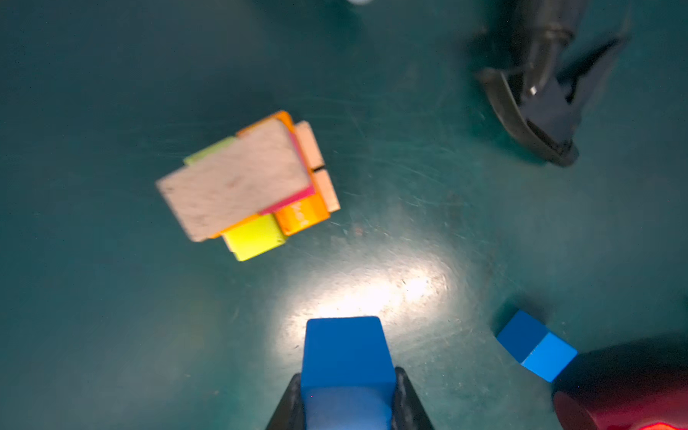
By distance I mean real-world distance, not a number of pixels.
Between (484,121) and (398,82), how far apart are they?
6.1 centimetres

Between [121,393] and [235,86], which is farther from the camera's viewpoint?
[121,393]

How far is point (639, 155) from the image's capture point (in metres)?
0.178

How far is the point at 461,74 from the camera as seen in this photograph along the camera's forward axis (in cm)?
16.4

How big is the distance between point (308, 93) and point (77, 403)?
29.0 centimetres

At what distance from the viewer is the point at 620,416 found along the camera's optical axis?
7.36 inches

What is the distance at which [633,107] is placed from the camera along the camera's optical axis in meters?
0.172

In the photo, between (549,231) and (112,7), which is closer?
(112,7)

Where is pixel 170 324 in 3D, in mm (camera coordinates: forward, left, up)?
(188, 130, -77)

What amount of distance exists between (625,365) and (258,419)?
319mm

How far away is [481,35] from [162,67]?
7.42 inches

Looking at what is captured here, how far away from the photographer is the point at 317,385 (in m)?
0.076

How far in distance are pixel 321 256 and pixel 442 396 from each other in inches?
6.21

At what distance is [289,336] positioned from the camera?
0.637ft

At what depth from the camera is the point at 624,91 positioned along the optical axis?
0.557ft

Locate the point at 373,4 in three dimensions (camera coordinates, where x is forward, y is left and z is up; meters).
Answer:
(0.156, -0.017, 0.111)

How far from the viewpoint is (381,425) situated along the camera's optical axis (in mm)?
79

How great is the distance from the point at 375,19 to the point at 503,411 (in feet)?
0.990

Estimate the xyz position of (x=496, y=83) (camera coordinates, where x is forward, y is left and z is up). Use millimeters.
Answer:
(137, -78, 62)

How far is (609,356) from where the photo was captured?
20.9 centimetres

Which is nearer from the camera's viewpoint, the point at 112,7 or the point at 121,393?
the point at 112,7
